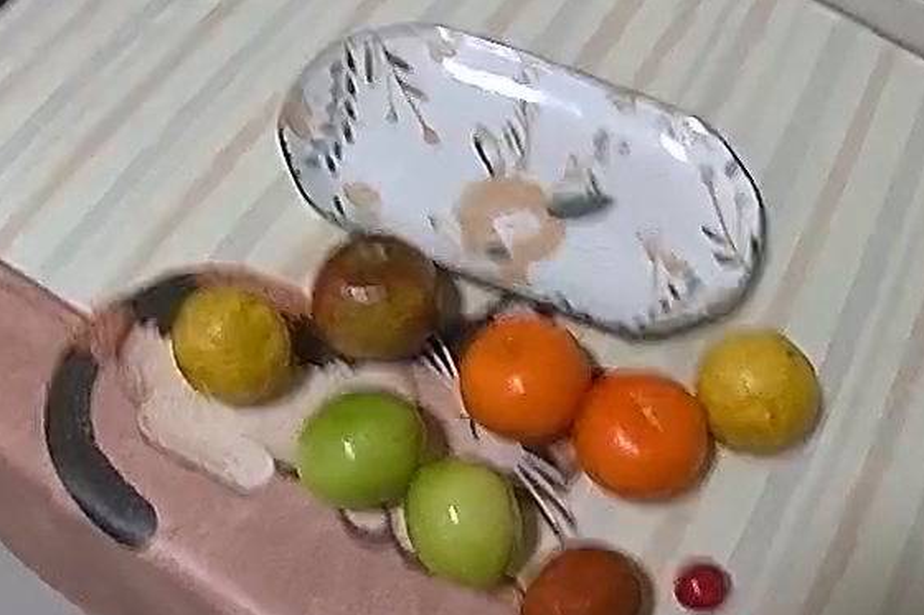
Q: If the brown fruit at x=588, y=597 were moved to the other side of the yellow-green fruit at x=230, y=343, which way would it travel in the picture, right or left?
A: Left.
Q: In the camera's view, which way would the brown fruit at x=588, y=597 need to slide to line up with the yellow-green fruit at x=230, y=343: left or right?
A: Left.
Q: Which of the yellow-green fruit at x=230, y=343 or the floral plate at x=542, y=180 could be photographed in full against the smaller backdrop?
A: The yellow-green fruit.
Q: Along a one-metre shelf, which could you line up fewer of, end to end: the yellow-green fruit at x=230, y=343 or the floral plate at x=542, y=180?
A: The floral plate.
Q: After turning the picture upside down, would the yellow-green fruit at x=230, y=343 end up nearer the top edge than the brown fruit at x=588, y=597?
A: No.
